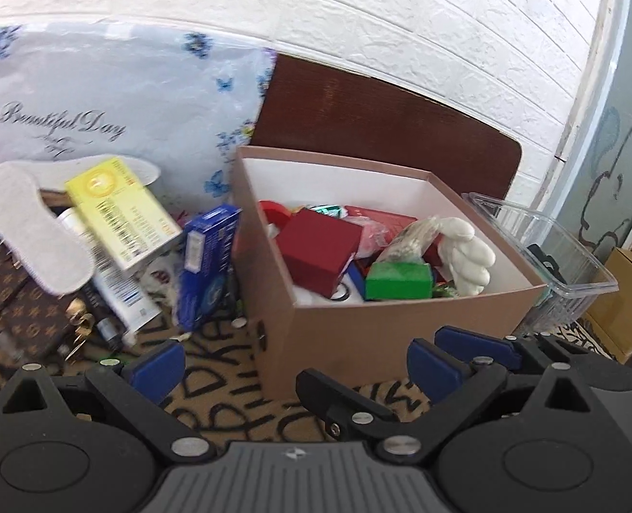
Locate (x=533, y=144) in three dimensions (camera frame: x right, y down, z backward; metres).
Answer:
(0.475, -0.239, -0.647)

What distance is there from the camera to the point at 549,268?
0.512 metres

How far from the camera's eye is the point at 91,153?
0.356 meters

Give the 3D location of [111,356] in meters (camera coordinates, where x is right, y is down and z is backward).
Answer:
(-0.171, 0.085, -0.258)

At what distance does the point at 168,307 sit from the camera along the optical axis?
32.9 cm

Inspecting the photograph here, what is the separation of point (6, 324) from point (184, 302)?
169 millimetres

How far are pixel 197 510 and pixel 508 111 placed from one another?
729mm

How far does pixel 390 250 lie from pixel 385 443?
13.12 inches

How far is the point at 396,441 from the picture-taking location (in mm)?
62

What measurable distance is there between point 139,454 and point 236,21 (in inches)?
17.41

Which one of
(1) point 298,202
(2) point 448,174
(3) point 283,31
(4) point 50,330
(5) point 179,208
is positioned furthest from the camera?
(2) point 448,174

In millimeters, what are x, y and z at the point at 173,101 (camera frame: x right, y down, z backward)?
(-160, -177, -357)

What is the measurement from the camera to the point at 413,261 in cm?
36.3

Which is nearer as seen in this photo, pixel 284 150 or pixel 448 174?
pixel 284 150

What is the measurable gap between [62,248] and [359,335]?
0.865 feet

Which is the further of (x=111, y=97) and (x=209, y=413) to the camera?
(x=111, y=97)

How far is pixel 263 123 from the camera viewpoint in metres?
0.411

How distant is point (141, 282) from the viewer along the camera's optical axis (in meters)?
0.313

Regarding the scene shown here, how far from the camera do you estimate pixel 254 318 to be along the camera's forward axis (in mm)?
311

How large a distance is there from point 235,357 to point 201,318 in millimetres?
47

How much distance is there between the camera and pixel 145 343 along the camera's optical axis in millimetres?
284

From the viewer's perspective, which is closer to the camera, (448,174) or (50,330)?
(50,330)

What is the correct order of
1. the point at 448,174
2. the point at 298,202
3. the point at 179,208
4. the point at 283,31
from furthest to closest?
1. the point at 448,174
2. the point at 298,202
3. the point at 179,208
4. the point at 283,31
